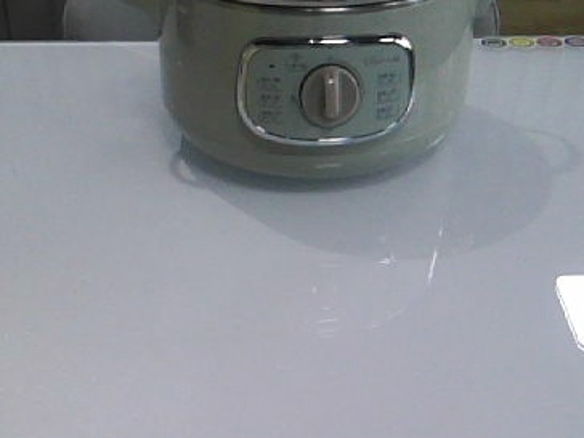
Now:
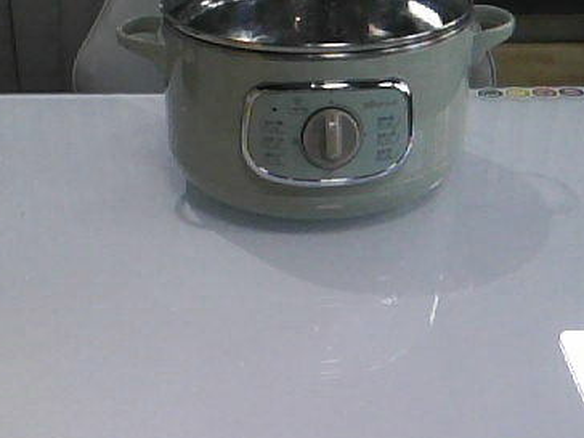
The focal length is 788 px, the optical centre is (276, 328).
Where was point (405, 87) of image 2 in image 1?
[406, 43]
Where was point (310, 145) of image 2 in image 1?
[308, 103]
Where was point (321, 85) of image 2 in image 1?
[320, 41]
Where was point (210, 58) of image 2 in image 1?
[205, 10]
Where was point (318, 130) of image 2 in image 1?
[317, 88]
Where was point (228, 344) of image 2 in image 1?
[225, 308]
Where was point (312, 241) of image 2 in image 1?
[309, 200]
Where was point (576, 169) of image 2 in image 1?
[580, 124]
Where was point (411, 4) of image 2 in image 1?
out of view
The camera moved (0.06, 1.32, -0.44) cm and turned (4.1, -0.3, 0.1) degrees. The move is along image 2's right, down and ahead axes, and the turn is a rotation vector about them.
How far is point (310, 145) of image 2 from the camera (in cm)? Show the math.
Match in image 1: (308, 103)
Lens distortion: small
Without the rotation = (308, 103) rotated by (-4.1, 0.3, -0.1) degrees = (311, 163)
Disparity in y = 163 - 145 = 18 px
Pixels from centre = 163 - 328 = -165 px
Depth = (focal length * move down - pixels from centre * move ahead) / disparity = (788 * 1.32 - (-165) * (-0.44)) / 18 = (1040.16 - 72.6) / 18 = 967.56 / 18 = 53.8 cm
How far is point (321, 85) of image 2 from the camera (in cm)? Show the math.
Match in image 1: (320, 41)
Lens distortion: small
Without the rotation = (320, 41) rotated by (-4.1, 0.3, -0.1) degrees = (323, 103)
Disparity in y = 103 - 85 = 18 px
Pixels from centre = 103 - 328 = -225 px
Depth = (focal length * move down - pixels from centre * move ahead) / disparity = (788 * 1.32 - (-225) * (-0.44)) / 18 = (1040.16 - 99) / 18 = 941.16 / 18 = 52.3 cm
